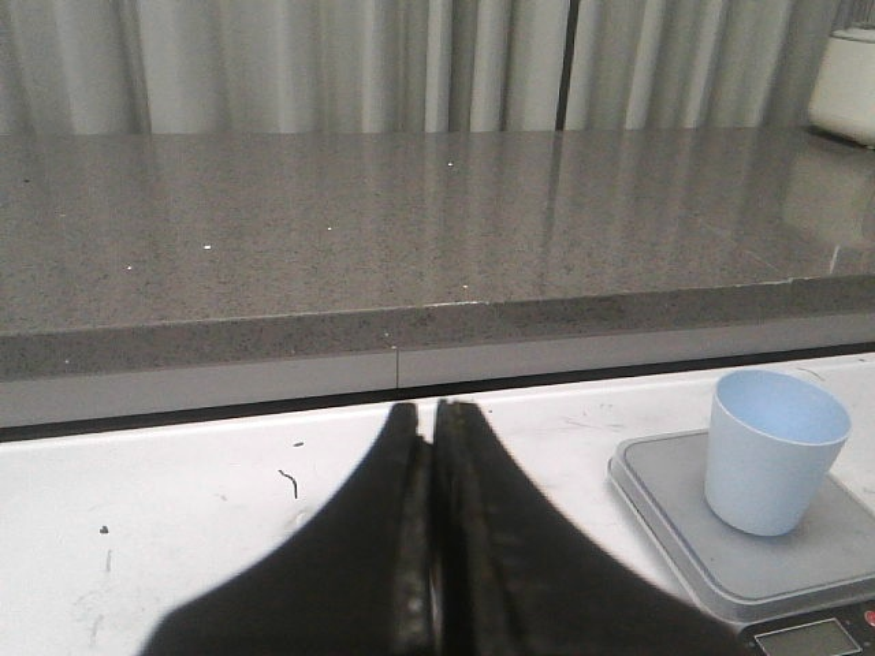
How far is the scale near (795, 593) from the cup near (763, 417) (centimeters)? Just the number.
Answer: 10.2
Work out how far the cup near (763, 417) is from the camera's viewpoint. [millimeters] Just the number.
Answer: 426
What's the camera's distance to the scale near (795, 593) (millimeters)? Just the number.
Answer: 384
